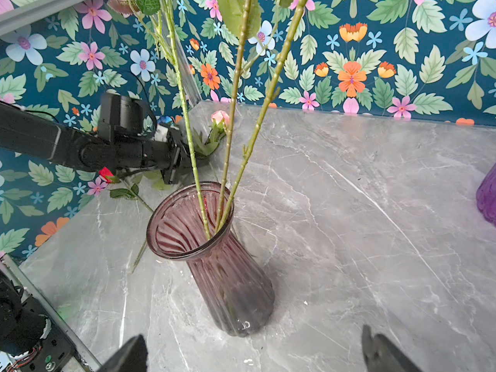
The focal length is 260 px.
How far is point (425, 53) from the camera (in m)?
0.52
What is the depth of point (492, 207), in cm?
39.3
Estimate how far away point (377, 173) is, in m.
0.53
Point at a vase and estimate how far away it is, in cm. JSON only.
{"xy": [231, 280], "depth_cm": 31.5}
